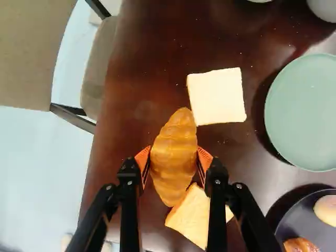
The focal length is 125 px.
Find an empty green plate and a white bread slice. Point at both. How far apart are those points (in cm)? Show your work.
Empty green plate: pixel (304, 113), depth ≈ 27.1 cm
White bread slice: pixel (217, 100), depth ≈ 26.3 cm
Difference across the image ≈ 20.2 cm
Depth difference = 27.1 - 26.3 = 0.8 cm
Straight-line distance = sqrt(difference across the image^2 + depth difference^2) = sqrt(20.2^2 + 0.8^2) = 20.2 cm
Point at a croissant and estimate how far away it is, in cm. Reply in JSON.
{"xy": [174, 142], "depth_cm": 16.0}
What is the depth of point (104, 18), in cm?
55.6
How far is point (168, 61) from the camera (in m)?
0.280
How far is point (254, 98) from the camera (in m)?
0.278
